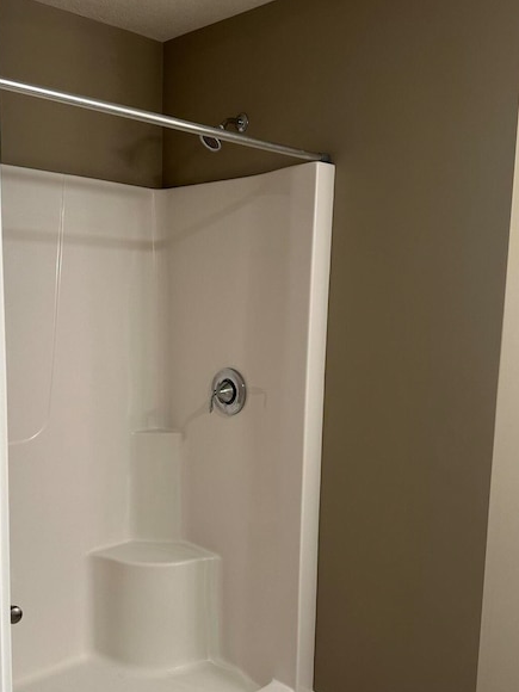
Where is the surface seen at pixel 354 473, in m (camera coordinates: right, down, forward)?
(0.29, 0.39, 2.20)

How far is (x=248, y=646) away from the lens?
2.44 meters

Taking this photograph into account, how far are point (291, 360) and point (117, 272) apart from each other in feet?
2.63

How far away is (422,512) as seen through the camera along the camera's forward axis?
6.70 ft

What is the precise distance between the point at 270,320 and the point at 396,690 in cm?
120

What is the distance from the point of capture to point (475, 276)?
1933 mm

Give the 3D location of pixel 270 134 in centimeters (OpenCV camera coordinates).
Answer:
(3, -70, 247)

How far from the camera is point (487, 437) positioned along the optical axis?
1.90m

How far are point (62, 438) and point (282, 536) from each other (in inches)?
33.6

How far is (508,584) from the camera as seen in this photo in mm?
1908

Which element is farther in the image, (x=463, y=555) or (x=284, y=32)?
(x=284, y=32)

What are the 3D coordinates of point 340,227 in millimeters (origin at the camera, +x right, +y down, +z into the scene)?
(247, -359, 2250)

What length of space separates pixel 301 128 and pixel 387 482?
1.15m

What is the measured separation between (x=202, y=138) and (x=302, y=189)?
541 mm

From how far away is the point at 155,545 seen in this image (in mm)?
2672

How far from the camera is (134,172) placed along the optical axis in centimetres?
278

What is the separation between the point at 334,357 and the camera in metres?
2.26

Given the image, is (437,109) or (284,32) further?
(284,32)

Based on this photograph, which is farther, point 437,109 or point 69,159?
point 69,159

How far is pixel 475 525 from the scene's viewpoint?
1924 millimetres

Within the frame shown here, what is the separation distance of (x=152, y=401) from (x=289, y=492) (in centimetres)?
76
